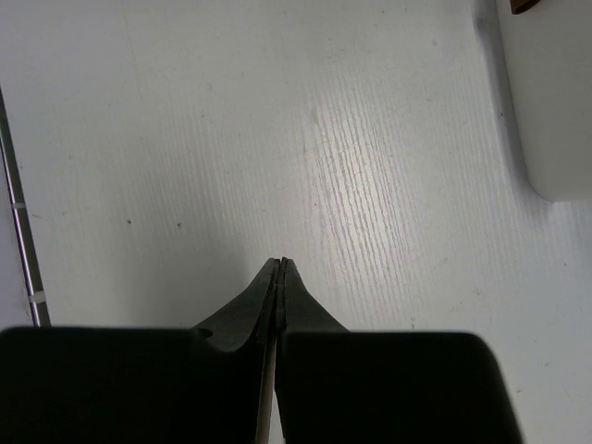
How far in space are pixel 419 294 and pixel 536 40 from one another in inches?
7.16

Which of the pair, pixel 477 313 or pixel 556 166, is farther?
pixel 477 313

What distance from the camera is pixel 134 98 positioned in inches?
9.81

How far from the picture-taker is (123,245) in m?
0.25

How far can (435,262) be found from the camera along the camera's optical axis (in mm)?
256

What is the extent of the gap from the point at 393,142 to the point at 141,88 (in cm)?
18.0

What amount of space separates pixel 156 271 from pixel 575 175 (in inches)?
11.04

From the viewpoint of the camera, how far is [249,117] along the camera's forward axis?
0.25 metres

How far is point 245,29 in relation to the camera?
252mm

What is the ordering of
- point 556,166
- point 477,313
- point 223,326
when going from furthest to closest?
1. point 477,313
2. point 556,166
3. point 223,326

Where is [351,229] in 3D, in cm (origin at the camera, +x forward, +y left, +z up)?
(25.4, -3.9, -0.2)

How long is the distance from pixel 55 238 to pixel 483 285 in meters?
0.30

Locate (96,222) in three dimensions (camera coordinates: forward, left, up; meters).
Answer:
(0.248, 0.138, 0.004)

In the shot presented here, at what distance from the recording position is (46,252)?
0.25 m

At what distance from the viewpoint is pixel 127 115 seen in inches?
9.80

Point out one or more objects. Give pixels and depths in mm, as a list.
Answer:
- bare table (279, 222): 252 mm

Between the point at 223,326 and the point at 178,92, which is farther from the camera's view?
the point at 178,92

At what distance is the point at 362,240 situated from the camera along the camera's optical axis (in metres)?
0.25
